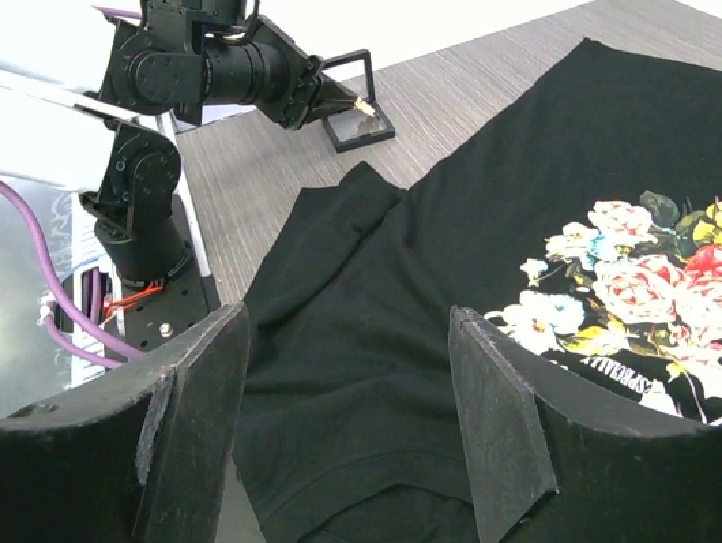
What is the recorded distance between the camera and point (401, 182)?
539 millimetres

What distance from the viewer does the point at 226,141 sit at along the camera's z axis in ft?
2.09

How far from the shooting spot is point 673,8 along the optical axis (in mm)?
706

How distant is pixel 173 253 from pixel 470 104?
1.229 ft

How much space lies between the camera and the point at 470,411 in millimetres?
123

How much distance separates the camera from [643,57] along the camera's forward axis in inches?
24.69

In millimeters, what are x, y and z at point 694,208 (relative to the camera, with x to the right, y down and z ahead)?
(288, -55, 458)

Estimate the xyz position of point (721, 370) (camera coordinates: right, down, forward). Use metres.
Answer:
(0.238, 0.065, 0.354)

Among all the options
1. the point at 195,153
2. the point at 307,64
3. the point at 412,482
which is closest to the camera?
the point at 412,482

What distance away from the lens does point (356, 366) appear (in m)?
0.39

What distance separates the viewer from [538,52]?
67.8 cm

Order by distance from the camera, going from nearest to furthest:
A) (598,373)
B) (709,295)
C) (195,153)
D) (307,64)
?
1. (598,373)
2. (709,295)
3. (307,64)
4. (195,153)

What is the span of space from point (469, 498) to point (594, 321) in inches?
6.46

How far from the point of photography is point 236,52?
441 mm

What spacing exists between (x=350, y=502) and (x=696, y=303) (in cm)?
28.8

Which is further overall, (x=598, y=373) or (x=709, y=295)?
(x=709, y=295)

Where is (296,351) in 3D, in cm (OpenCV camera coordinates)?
(-4.9, 6.1, 40.8)

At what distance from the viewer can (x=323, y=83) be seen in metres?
0.51

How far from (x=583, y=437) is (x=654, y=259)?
1.380 ft

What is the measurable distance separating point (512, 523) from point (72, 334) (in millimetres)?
458

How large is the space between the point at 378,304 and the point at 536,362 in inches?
12.82

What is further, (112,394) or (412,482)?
(412,482)

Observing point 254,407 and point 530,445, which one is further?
point 254,407
